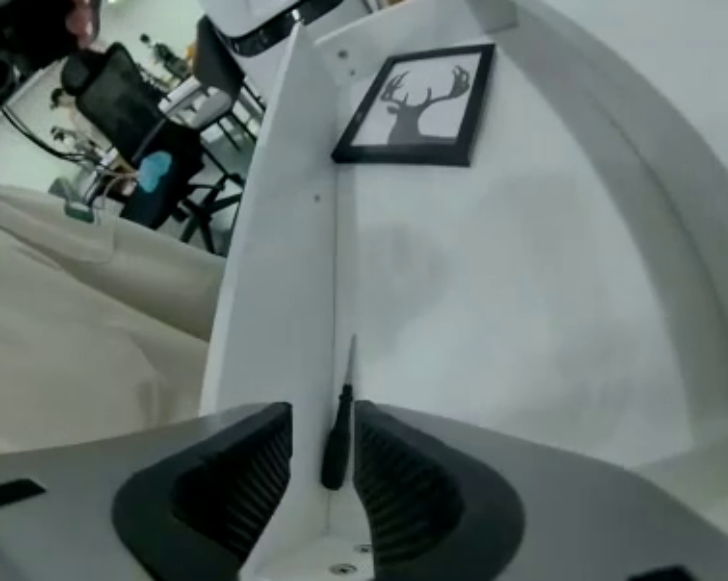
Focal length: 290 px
Which one is more distant from the lens: the spot at pixel 472,195 or the spot at pixel 359,520?
Answer: spot at pixel 472,195
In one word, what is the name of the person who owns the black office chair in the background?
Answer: Unknown
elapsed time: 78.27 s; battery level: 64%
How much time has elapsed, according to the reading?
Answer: 78.27 s
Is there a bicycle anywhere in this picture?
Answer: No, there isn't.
am i right that the spot near 507,322 is further from camera than the spot at pixel 287,37
Yes or no?
Answer: No.
Tell me the distance between the spot at pixel 424,331 and the spot near 507,322. [inches] A rough figure will do.
Answer: 2
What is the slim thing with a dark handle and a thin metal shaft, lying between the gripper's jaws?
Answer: It looks like a screwdriver.
